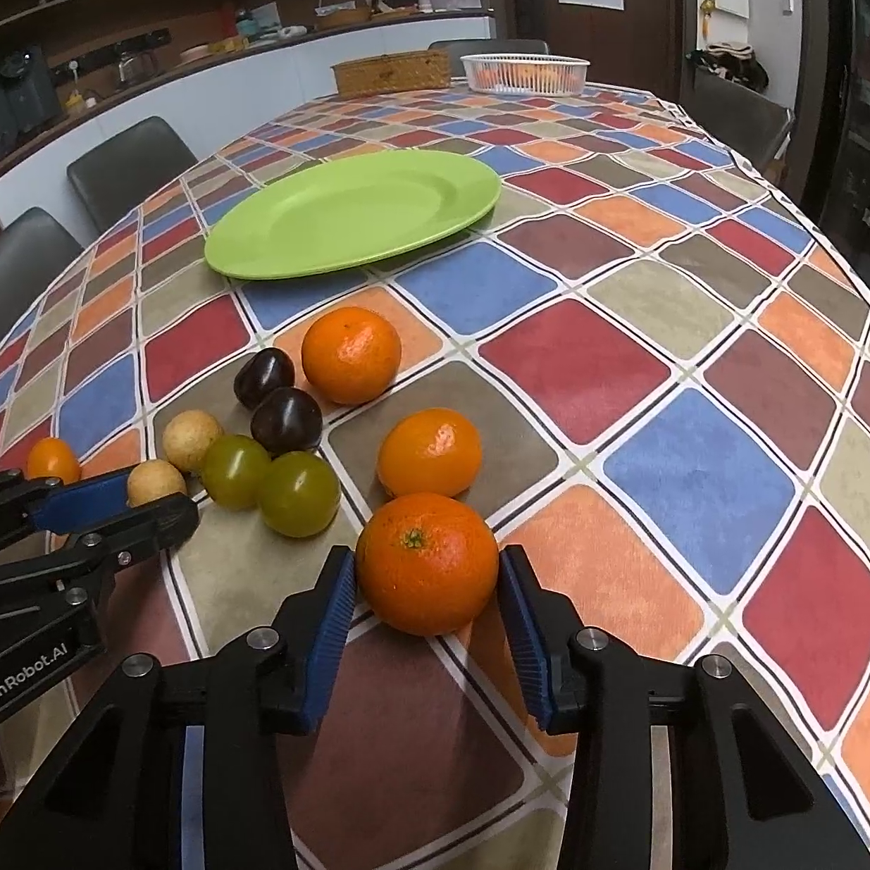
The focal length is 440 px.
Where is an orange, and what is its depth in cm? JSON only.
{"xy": [425, 550], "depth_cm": 10.6}
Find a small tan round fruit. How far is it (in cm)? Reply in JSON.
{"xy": [191, 432], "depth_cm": 15.3}
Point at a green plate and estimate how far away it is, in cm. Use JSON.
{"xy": [358, 210], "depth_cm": 29.2}
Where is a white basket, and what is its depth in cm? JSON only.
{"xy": [492, 73], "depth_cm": 60.6}
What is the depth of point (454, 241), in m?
0.253
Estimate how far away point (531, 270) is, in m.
0.226
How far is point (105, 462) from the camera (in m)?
0.181
